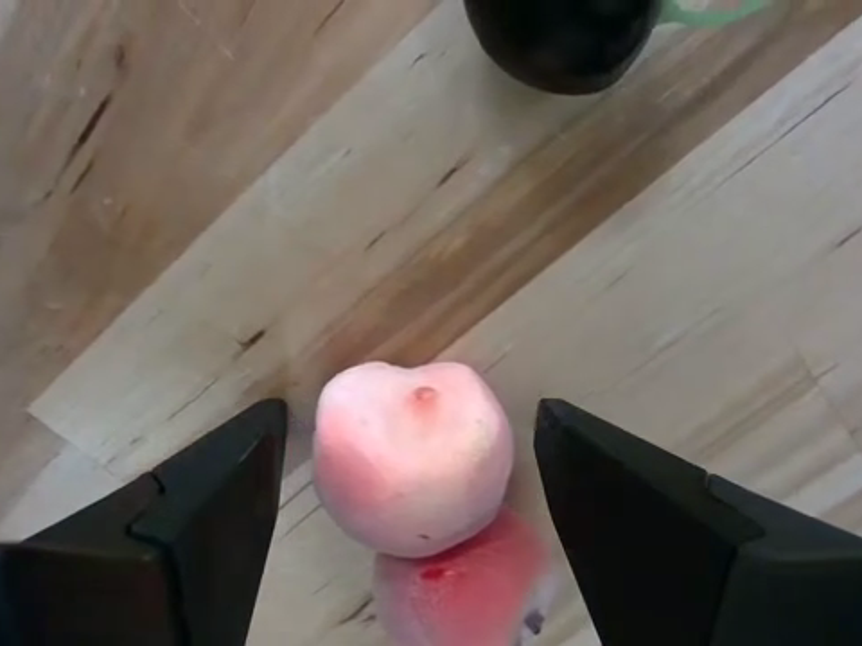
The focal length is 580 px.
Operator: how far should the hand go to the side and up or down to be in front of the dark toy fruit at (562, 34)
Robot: 1 centimeter right and 6 centimeters up
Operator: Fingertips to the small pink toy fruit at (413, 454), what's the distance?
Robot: 3 centimeters
